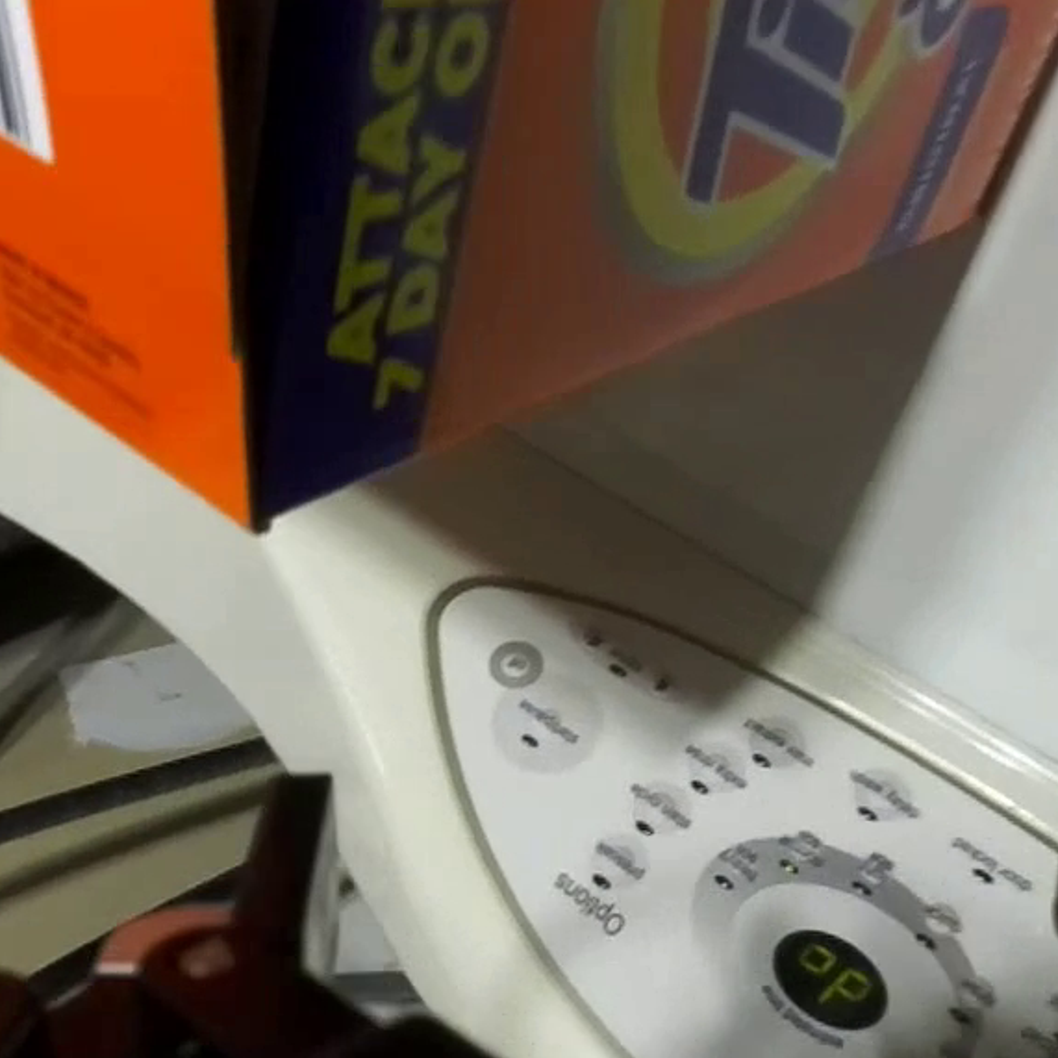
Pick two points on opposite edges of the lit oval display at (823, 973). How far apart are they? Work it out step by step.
Actual size ≈ 3.3 cm
Edges: (786, 937), (873, 1023)
Apparent size = sqrt((873 - 786)^2 + (1023 - 937)^2) = 122 px
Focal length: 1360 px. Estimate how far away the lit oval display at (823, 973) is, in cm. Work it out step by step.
Depth = focal length * actual size / apparent size = 1360 * 3.3 / 122 = 36.8 cm
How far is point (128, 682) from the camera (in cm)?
99.8
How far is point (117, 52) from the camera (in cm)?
16.2
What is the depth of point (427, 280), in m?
0.197
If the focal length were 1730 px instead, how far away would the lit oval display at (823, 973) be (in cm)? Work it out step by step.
Depth = focal length * actual size / apparent size = 1730 * 3.3 / 122 = 46.8 cm
